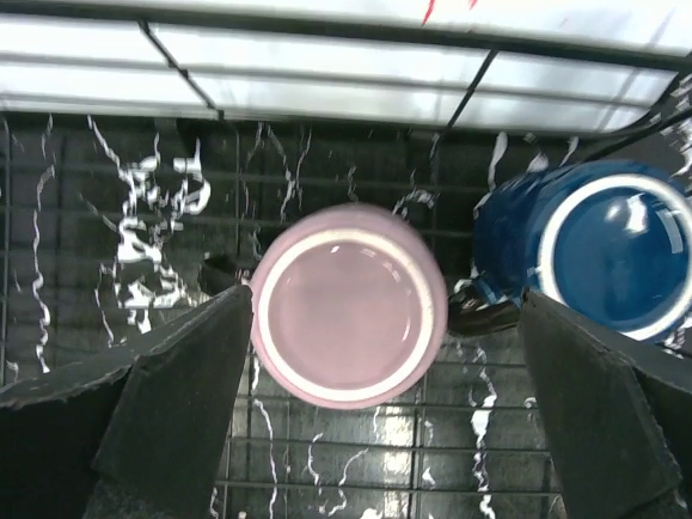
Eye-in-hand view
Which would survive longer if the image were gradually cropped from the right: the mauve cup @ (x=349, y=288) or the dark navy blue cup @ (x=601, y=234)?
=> the mauve cup
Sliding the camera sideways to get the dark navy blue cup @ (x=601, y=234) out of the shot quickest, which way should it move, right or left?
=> left
